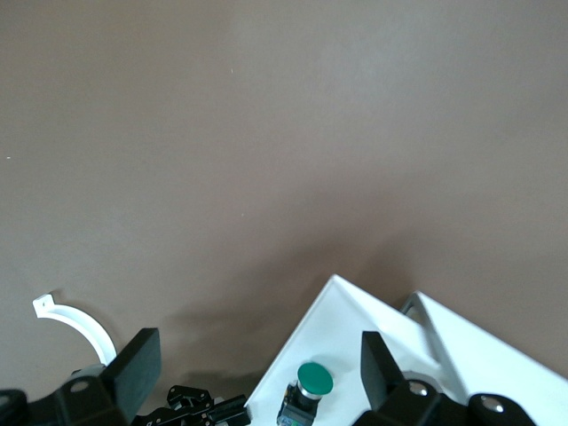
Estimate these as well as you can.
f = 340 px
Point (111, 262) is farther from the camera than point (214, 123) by 6.2 cm.
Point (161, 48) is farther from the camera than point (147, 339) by 25.5 cm.
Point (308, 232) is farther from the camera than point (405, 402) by 31.6 cm.
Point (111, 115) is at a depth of 41.8 cm.
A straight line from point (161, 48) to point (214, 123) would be 10.4 cm long.
